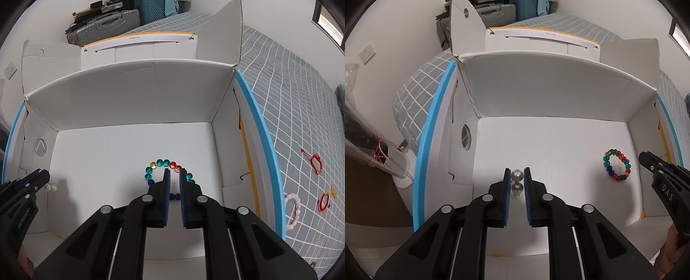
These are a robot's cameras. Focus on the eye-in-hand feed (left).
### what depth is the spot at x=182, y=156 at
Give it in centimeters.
Approximately 20.1 centimeters.

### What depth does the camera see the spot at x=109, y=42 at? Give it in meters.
Roughly 0.261 meters from the viewpoint.

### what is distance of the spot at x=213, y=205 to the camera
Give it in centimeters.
7.1 centimeters from the camera.

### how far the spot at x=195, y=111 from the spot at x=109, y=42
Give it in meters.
About 0.323 meters.

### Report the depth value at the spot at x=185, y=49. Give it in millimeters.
That's 298 millimeters.

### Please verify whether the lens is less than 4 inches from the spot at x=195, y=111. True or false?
False

